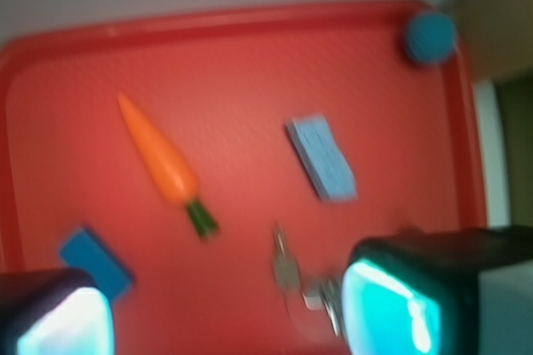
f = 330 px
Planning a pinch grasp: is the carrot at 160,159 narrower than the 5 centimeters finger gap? yes
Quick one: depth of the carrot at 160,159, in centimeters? 24.5 centimeters
